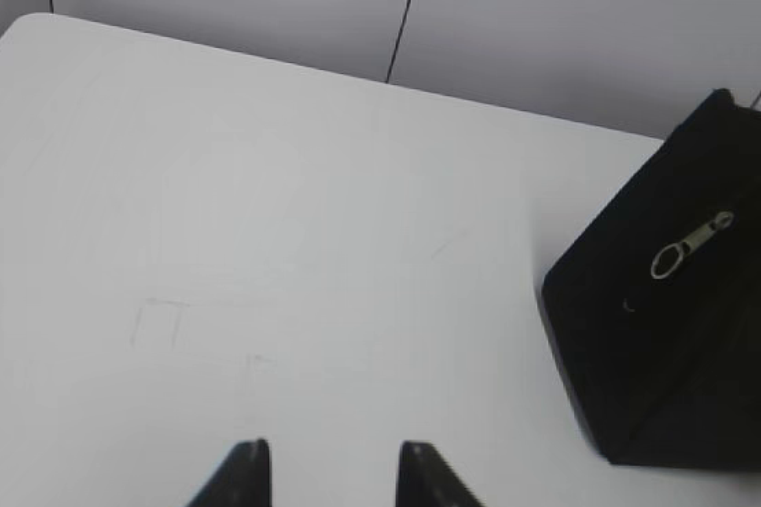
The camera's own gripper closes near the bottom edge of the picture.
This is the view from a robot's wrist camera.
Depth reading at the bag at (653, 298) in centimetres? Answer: 38.3 cm
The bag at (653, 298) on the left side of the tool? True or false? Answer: False
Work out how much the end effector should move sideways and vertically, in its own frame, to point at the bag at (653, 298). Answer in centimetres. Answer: Right 18.1 cm, then down 5.5 cm
